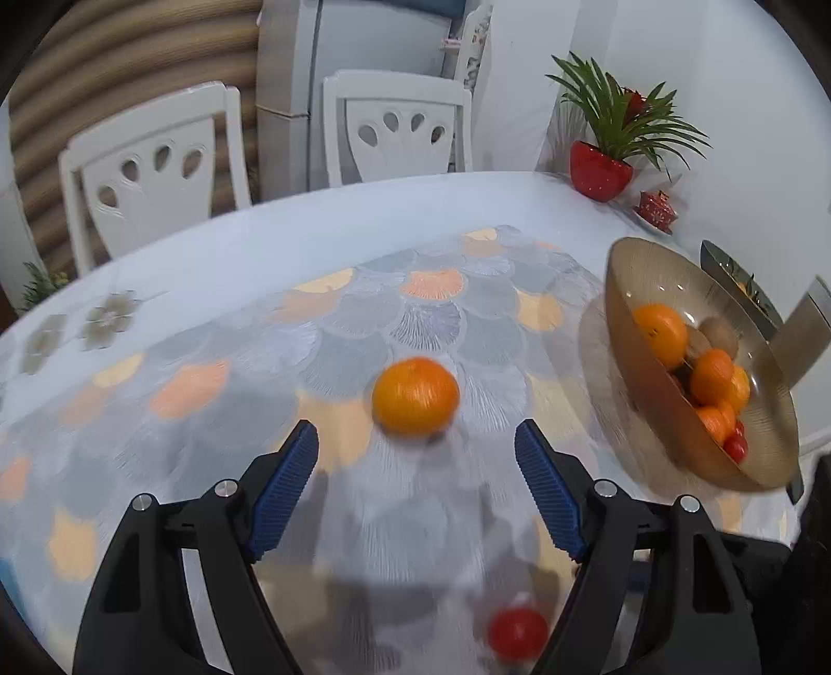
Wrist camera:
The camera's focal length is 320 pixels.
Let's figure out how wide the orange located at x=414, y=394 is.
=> 4.4 cm
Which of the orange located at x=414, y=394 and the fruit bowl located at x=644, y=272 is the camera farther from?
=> the fruit bowl
